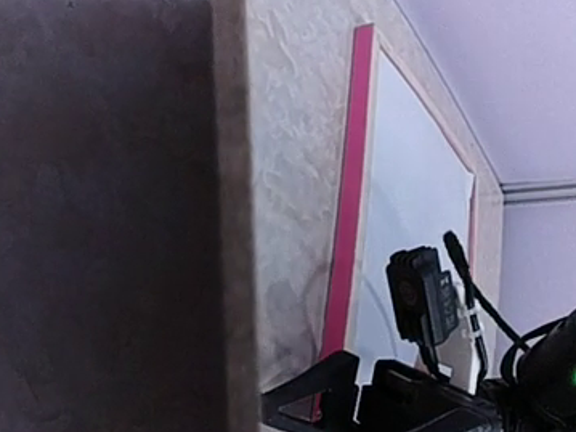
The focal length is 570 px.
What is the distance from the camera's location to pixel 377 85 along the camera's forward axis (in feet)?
1.638

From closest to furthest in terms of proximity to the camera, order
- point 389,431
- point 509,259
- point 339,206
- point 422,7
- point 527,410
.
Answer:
point 389,431 → point 527,410 → point 339,206 → point 422,7 → point 509,259

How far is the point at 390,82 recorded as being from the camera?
0.542 meters

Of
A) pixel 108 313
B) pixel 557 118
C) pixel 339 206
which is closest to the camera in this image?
pixel 108 313

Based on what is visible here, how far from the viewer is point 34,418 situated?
0.721 feet

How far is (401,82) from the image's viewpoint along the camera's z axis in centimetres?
56.5

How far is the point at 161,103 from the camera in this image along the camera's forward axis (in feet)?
0.999

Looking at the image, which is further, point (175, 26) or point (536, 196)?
point (536, 196)

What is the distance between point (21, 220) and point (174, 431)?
0.464ft

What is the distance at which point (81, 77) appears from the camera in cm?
25.9

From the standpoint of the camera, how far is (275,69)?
40.0 cm

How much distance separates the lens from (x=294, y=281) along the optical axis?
15.62 inches

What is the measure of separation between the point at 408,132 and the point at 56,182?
405 mm

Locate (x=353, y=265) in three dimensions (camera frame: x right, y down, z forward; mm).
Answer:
(50, 38, 431)

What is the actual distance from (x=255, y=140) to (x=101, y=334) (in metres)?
0.172

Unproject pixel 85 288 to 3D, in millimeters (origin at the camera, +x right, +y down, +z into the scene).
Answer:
(-95, 33, 253)

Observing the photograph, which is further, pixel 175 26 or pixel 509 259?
pixel 509 259

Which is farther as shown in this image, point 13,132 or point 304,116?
point 304,116

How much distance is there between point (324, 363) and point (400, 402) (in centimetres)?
5.2

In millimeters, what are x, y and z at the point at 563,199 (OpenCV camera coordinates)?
(522, -36, 989)

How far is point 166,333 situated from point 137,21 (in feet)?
0.561

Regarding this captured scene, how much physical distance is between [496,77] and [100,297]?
66.8cm

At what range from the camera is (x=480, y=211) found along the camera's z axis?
0.818m
